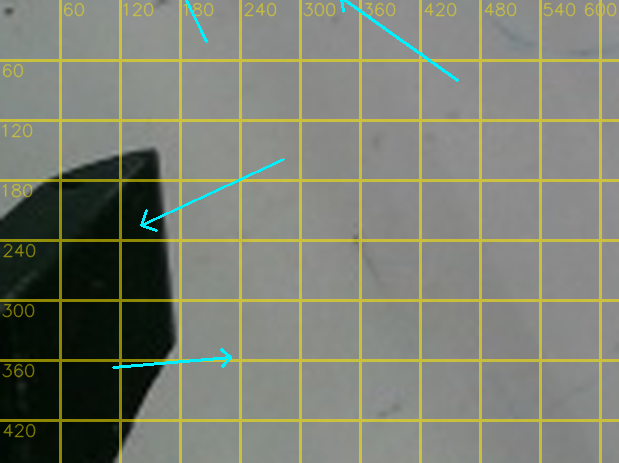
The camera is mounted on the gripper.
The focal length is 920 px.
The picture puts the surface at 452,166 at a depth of 24.7 centimetres.
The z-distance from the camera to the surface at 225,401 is 24.5 centimetres.
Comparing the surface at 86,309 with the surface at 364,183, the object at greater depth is the surface at 364,183.
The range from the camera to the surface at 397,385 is 24.3 centimetres.
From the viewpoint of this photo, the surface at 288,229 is 24.8 centimetres away.
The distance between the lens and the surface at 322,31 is 25.1 centimetres.
